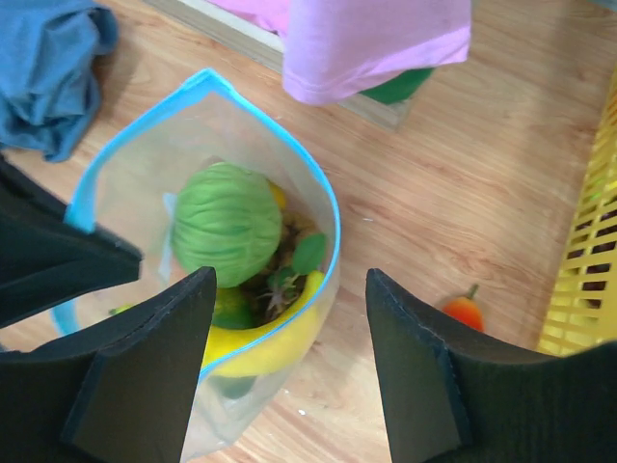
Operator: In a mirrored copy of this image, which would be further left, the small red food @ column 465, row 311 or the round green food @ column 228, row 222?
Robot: The small red food
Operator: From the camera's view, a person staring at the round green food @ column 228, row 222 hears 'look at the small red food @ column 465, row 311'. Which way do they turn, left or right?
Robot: Right
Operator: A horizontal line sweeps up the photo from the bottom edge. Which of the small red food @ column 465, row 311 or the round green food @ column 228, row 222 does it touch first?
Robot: The small red food
